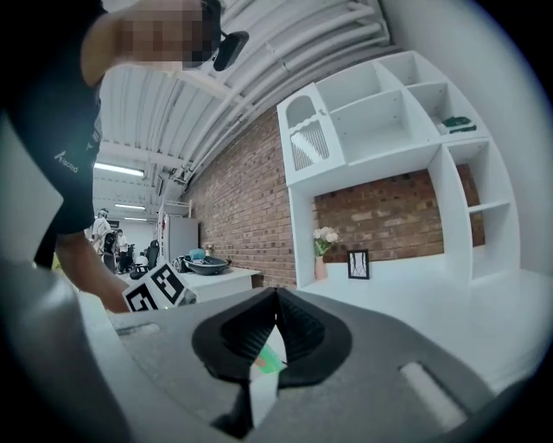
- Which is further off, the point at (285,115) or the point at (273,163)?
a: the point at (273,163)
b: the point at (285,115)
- a
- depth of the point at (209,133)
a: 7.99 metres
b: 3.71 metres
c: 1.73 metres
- c
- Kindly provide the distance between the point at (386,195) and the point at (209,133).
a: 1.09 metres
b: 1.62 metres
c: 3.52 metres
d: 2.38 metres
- d
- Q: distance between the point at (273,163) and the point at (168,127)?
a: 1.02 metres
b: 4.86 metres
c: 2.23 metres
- c
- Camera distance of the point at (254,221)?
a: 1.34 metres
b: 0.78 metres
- a
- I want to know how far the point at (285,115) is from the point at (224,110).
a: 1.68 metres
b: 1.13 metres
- b
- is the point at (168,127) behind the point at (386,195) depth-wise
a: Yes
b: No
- a
